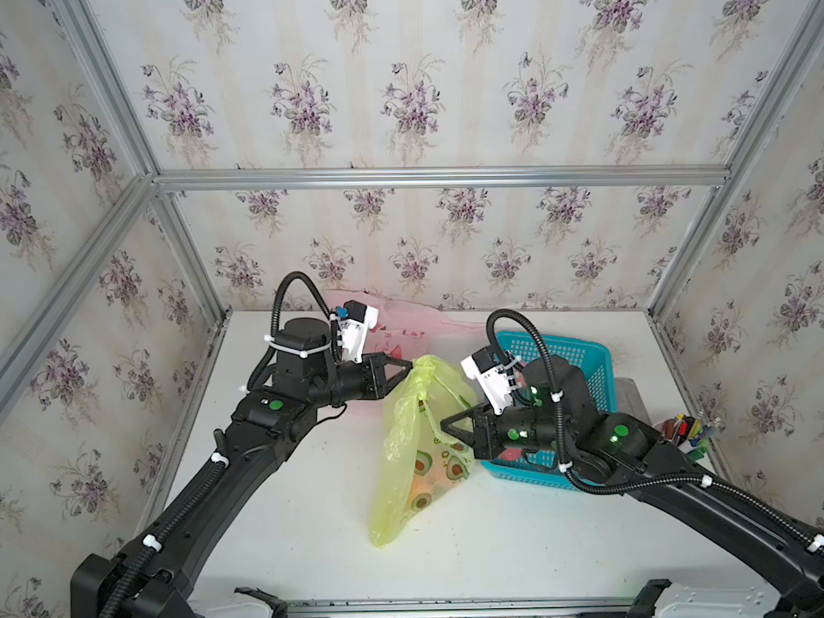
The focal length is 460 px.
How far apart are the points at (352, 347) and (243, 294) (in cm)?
66.2
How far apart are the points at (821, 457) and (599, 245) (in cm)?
61.4
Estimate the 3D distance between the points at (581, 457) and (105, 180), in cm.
92.1
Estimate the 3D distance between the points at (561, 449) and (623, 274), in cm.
80.8
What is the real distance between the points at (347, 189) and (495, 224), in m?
0.344
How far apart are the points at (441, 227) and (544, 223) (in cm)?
24.0
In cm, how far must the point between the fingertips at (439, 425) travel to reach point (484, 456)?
10.7
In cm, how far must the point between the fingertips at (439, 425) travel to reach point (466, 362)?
11.5
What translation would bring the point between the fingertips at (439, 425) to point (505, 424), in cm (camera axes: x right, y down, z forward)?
8.5, -1.4, -8.1
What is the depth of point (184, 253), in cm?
106.4
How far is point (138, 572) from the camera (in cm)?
39.2
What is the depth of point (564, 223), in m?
1.082
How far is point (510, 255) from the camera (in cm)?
115.1
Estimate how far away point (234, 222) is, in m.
1.049
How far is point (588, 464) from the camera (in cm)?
52.1
